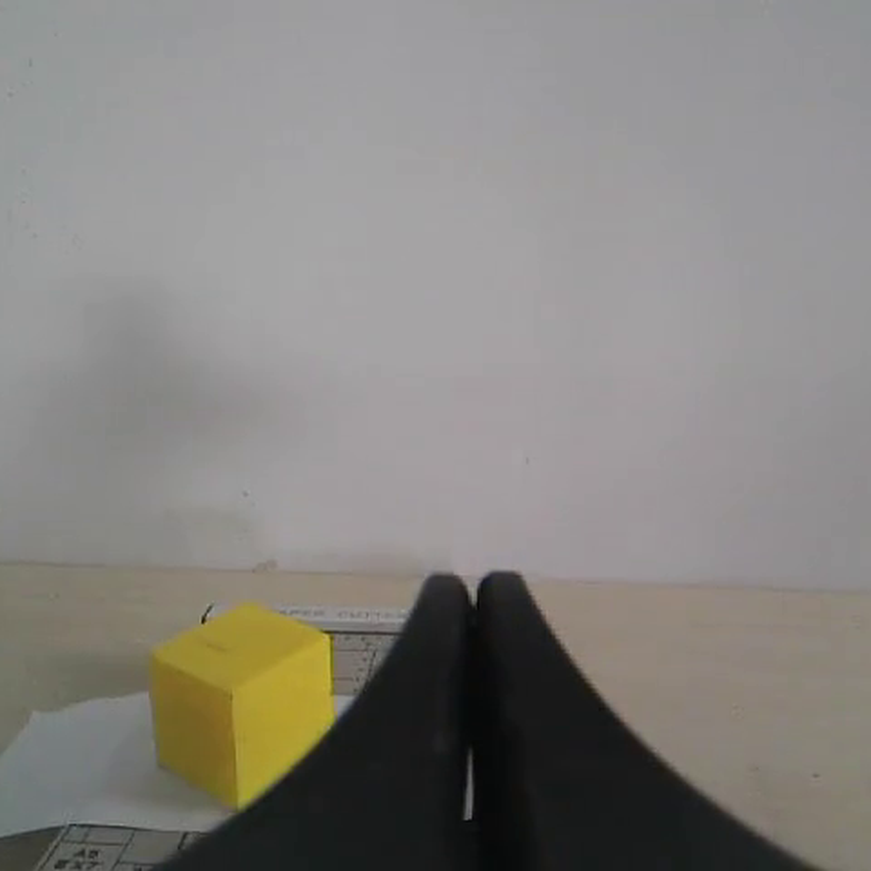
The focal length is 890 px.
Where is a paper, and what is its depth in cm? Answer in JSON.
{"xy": [80, 761], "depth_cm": 44.9}
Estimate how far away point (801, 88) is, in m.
0.594
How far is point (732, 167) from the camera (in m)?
0.612
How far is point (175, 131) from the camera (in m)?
0.645
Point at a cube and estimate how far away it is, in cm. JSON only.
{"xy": [242, 685], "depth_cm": 40.3}
